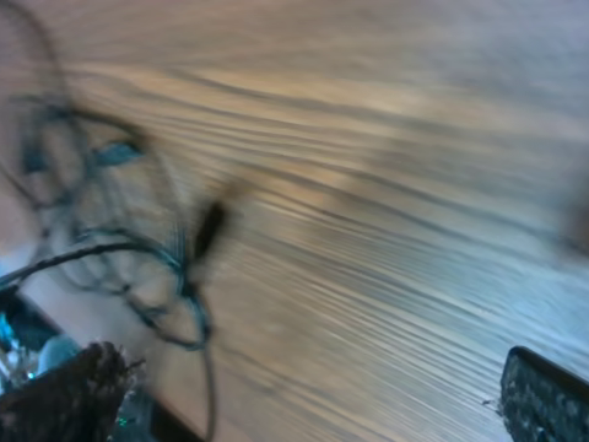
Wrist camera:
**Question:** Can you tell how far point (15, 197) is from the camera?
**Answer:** about 437 mm

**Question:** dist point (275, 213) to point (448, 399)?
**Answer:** about 99 mm

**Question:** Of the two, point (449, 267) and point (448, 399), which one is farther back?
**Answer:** point (448, 399)

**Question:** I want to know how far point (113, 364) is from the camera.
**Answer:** about 89 mm

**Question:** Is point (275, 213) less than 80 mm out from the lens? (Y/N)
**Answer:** N

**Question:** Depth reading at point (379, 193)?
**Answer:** about 126 mm

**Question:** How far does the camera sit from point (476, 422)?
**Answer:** about 144 mm

